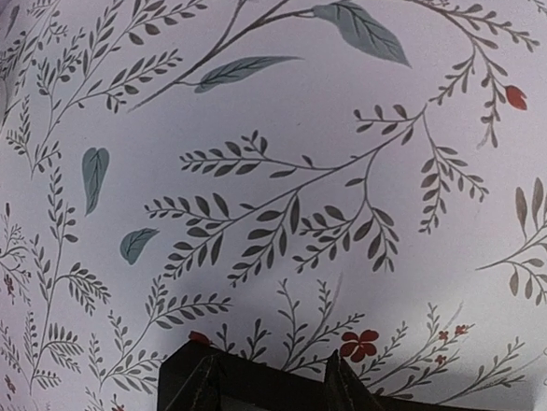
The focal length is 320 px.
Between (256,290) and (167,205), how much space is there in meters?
0.048

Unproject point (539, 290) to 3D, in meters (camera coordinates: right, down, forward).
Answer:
(0.100, 0.032, 0.088)

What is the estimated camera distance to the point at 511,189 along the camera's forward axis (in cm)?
9.0

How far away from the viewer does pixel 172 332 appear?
0.407 feet

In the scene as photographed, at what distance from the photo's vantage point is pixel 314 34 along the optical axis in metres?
0.104

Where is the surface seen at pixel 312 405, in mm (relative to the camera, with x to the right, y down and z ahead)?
(13, 68, 93)

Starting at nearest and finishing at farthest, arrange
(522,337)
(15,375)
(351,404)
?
(351,404), (522,337), (15,375)

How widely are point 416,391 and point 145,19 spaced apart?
0.645ft

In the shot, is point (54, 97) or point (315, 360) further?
point (54, 97)

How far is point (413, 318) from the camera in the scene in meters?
0.101

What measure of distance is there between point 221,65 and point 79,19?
10.2 cm

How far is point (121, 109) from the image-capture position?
12.5 centimetres

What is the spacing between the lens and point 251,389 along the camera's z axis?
9.7cm

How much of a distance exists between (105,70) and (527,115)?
0.180 m

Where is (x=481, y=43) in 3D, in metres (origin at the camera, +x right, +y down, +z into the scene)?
(0.076, -0.059, 0.089)

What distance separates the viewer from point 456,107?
94 millimetres

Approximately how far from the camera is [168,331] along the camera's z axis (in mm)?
125

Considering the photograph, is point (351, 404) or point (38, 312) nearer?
point (351, 404)

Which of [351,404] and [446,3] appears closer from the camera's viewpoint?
[351,404]

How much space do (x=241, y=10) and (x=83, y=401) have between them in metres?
0.226

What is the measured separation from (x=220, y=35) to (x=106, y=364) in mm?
167

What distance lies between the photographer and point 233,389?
95 mm

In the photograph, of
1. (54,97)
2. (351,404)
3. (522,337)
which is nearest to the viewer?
(351,404)
